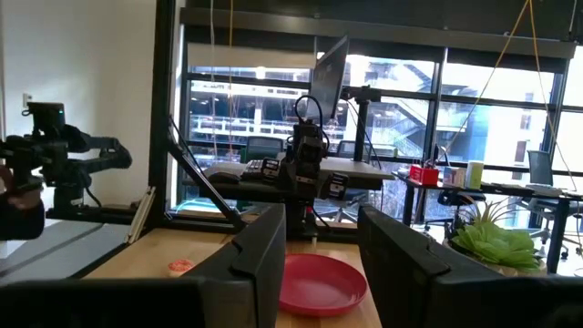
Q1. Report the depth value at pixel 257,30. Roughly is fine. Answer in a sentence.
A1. The depth of pixel 257,30 is 3.3 m.

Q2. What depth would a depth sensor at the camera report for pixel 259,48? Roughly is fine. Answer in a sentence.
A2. The camera is separated from pixel 259,48 by 3.4 m.

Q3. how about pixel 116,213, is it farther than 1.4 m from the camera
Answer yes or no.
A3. no

